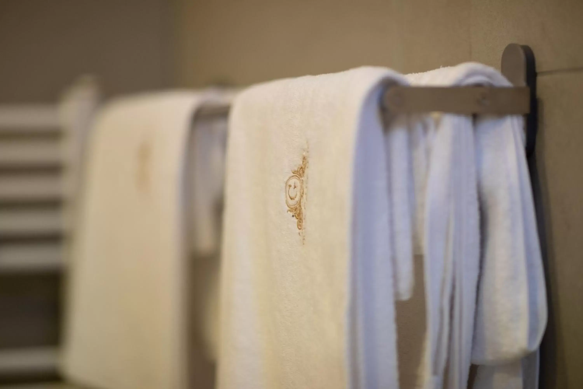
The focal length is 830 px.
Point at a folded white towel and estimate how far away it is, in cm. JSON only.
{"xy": [507, 249], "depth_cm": 84.7}
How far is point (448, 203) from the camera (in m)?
0.845
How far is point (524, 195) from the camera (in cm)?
85.1
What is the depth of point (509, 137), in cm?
85.5
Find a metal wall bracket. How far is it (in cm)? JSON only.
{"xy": [523, 78], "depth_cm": 86.6}
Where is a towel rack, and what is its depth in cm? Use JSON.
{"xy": [473, 104], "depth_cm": 84.3}
